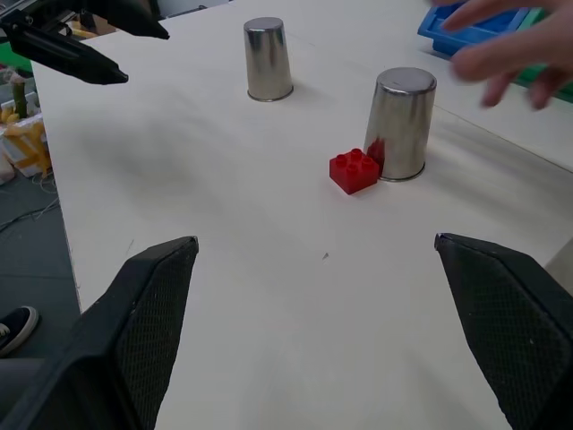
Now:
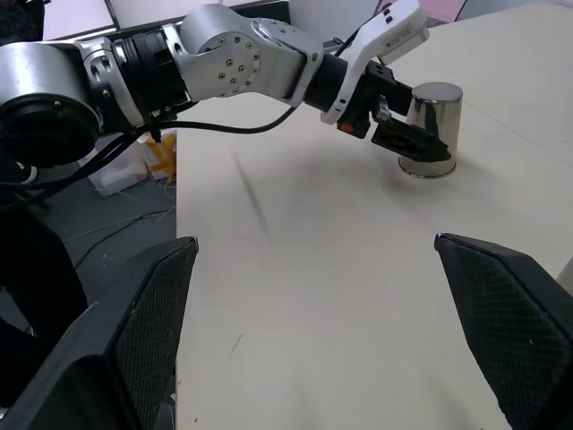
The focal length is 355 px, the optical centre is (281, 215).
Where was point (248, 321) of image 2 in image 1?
[140, 227]
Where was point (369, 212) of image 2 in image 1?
[238, 131]
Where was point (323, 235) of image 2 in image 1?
[200, 153]
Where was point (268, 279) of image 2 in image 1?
[154, 194]
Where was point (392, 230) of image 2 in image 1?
[259, 140]
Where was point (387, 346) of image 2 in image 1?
[261, 216]
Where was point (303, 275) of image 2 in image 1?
[186, 185]
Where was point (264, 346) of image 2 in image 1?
[157, 241]
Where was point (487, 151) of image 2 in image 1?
[330, 76]
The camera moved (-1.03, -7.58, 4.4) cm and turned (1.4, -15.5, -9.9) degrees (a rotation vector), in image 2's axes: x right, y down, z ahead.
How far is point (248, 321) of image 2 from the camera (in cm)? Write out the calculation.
Match in image 1: (140, 227)
Lens distortion: small
Corrected for the turn = (140, 227) rotated by (-1.4, 15.5, 9.9) degrees = (242, 220)
Shift in y = 220 − 321 = -101 px
Pixels from centre = 220 − 215 = 5 px
Depth = (focal length × move down − pixels from centre × move ahead) ÷ shift = (355 × (-7.58) − 5 × 4.4) ÷ (-101) = (-2690.9 − 22) ÷ (-101) = -2712.9 ÷ (-101) = 26.9 cm
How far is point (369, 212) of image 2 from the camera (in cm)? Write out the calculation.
Match in image 1: (238, 131)
Lens distortion: small
Corrected for the turn = (238, 131) rotated by (-1.4, 15.5, 9.9) degrees = (349, 142)
Shift in y = 142 − 212 = -70 px
Pixels from centre = 142 − 215 = -73 px
Depth = (focal length × move down − pixels from centre × move ahead) ÷ shift = (355 × (-7.58) − (-73) × 4.4) ÷ (-70) = (-2690.9 − (-321.2)) ÷ (-70) = -2369.7 ÷ (-70) = 33.9 cm
